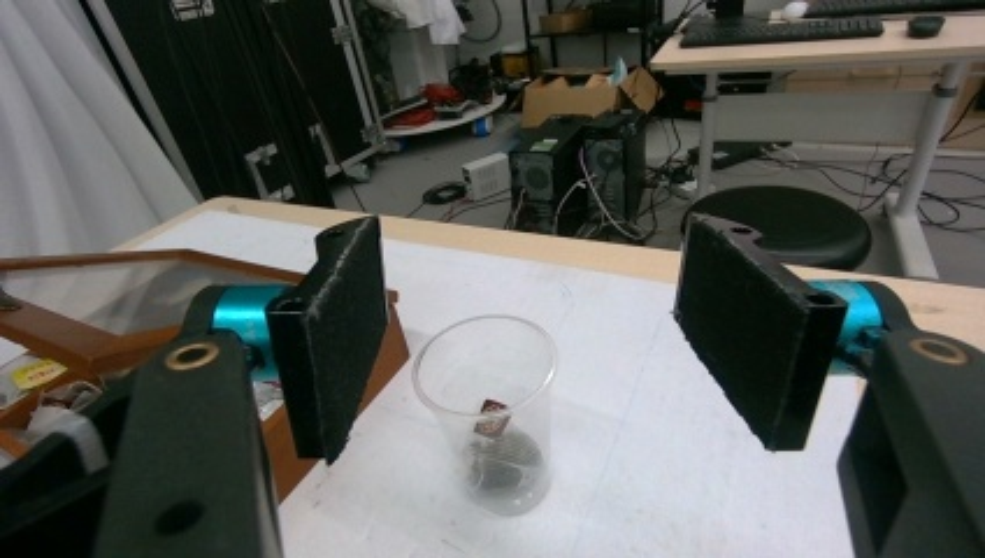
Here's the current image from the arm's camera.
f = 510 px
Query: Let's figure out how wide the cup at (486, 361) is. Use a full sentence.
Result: The cup at (486, 361) is approximately 54 mm in width.
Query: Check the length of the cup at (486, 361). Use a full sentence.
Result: The overall length of the cup at (486, 361) works out to 101 mm.
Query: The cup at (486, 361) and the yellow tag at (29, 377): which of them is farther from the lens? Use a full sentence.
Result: Ranking the cup at (486, 361) and the yellow tag at (29, 377) by depth, the farther comes out as the yellow tag.
